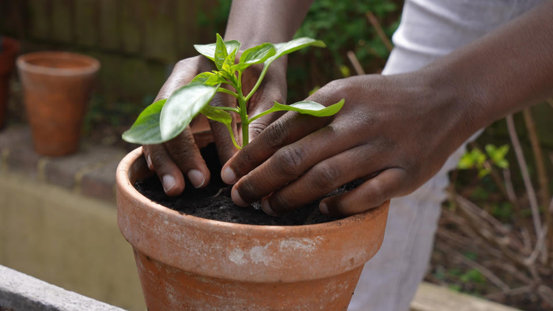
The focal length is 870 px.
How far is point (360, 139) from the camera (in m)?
0.496
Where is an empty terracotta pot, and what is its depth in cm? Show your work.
Position in the image: (56, 98)
Edges: (56, 154), (57, 52)
Apparent size = √((57 - 56)² + (154 - 52)²) = 102 px
Physical size ≈ 14.9 cm
Distance = focal length · physical size / apparent size = 870 · 14.9 / 102 = 127.1 cm
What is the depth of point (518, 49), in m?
0.530
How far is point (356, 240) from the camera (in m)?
0.493
